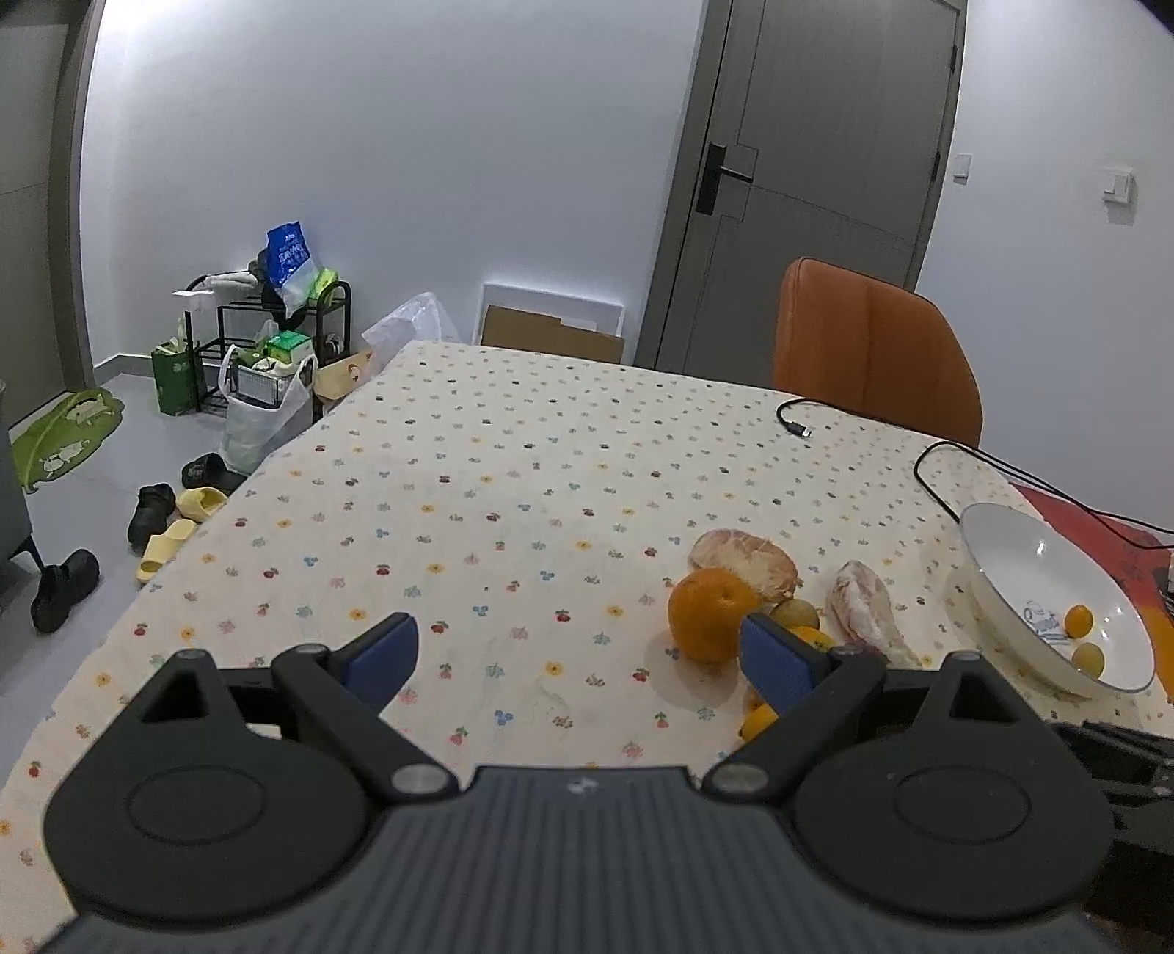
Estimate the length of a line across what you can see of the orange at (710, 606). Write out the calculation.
True size ≈ 4.1 cm
Opposite edges: (689, 658), (726, 570)
Size in pixels = √((726 - 689)² + (658 - 570)²) = 95 px
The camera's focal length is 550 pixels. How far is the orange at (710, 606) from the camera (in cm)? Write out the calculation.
Depth = focal length × true size / size in pixels = 550 × 4.1 / 95 = 23.7 cm
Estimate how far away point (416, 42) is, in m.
1.212
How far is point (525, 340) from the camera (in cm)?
164.6
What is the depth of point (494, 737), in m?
0.184
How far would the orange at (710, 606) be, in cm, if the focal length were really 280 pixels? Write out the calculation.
Depth = focal length × true size / size in pixels = 280 × 4.1 / 95 = 12.1 cm
